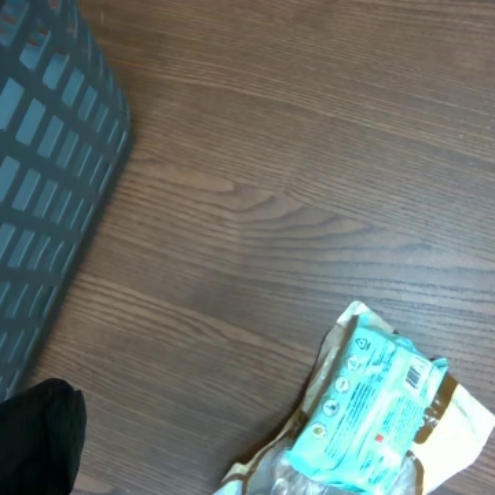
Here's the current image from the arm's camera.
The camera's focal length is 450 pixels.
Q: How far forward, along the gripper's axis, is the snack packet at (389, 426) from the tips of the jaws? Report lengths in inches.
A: 6.7 in.
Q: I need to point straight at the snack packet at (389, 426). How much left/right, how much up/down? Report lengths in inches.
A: Right by 2.9 in, down by 7.6 in.
